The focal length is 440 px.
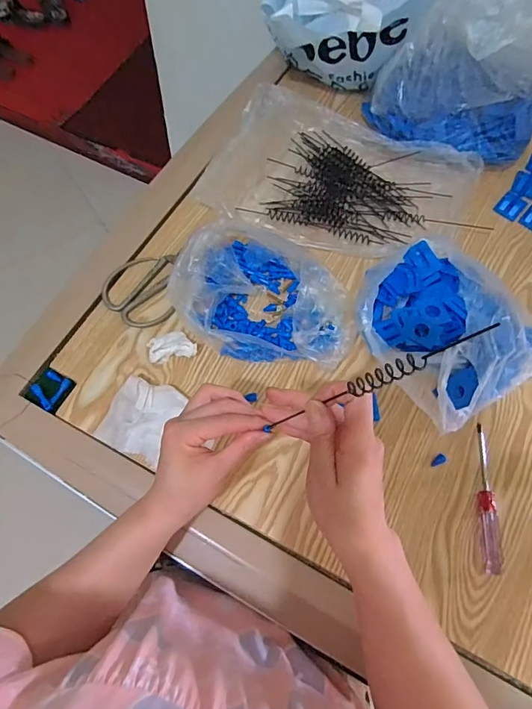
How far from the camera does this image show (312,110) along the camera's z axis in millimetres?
669

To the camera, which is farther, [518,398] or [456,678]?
[518,398]

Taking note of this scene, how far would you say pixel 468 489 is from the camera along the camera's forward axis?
0.473 m

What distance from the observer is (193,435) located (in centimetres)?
34.7

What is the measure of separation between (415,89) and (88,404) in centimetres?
58.0

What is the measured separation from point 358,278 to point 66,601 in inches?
18.46

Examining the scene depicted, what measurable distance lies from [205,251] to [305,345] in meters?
0.158

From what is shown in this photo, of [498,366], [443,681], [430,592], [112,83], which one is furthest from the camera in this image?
[112,83]

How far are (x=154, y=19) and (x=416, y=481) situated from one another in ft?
4.085

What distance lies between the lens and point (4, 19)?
7.018 ft

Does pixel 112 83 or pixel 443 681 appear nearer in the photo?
pixel 443 681

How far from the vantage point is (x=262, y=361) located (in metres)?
0.520

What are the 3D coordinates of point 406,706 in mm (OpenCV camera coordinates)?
(102, 255, 317)

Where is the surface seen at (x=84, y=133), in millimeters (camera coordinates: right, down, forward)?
(-829, -1010, 1990)

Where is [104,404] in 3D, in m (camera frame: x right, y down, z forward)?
(-0.181, 0.056, 0.489)

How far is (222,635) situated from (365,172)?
607mm

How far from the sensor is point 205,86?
1247mm

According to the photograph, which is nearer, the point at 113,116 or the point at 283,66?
the point at 283,66

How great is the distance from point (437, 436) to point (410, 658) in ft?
0.785

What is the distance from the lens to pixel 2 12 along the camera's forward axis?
213.1 centimetres

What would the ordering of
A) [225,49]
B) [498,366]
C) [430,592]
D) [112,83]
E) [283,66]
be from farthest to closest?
[112,83] → [225,49] → [283,66] → [498,366] → [430,592]

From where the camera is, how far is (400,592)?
30.7 centimetres

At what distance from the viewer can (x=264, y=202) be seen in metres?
0.619
